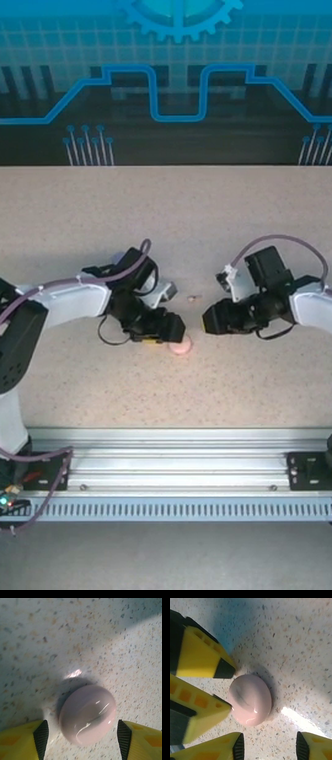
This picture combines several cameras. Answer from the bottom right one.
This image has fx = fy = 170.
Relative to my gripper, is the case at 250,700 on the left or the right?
Left, as far as I can tell.
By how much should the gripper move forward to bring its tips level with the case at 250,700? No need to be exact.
Approx. 6 cm.
